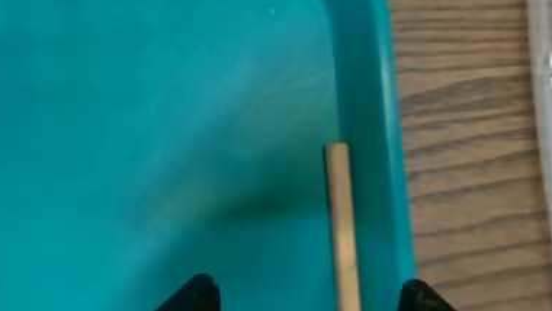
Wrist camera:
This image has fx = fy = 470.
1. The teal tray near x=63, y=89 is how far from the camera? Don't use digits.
Sixteen centimetres
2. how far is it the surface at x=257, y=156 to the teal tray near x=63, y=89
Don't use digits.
Seven centimetres
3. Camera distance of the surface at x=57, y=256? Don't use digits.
Fifteen centimetres
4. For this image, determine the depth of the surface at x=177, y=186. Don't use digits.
Sixteen centimetres
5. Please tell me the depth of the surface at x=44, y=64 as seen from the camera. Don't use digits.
Sixteen centimetres
